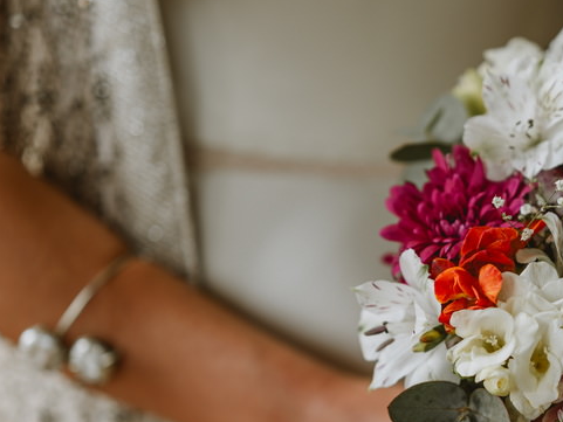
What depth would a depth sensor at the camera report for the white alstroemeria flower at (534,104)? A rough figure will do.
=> 63cm
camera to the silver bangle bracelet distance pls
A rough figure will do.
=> 74cm
